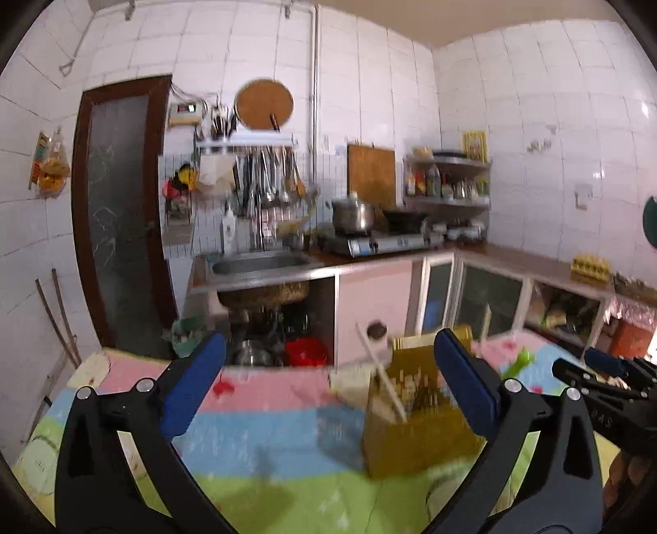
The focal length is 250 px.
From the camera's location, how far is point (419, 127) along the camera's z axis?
1.922 meters

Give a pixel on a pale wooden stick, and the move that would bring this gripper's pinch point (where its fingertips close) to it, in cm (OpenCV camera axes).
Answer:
(391, 392), offset (6.2, 9.4, 9.1)

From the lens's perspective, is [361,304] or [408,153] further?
[408,153]

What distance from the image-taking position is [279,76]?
1307 mm

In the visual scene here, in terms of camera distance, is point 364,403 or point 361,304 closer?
point 364,403

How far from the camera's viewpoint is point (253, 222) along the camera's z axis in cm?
143.2

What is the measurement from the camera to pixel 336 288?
3.852ft

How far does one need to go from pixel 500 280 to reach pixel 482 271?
145 mm

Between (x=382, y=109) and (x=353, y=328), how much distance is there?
1629 millimetres

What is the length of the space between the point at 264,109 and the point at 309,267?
1.018m

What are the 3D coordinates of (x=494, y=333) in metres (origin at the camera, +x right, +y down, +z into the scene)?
(1.045, 0.454, 1.305)

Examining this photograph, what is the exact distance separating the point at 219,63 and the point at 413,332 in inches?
83.14

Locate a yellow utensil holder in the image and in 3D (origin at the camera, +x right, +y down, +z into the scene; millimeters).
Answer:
(415, 415), at (78, 137, 187)

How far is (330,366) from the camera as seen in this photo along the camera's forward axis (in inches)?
50.24

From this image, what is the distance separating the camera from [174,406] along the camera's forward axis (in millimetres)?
62

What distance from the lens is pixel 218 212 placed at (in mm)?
1358

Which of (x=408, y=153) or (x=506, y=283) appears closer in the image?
(x=506, y=283)

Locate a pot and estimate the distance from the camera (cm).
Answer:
[357, 222], 133.3 cm

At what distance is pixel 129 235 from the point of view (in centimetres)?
114.2

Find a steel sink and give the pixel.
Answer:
(259,267)

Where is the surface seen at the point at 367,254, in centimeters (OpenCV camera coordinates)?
(19.5, -3.8, 125.0)
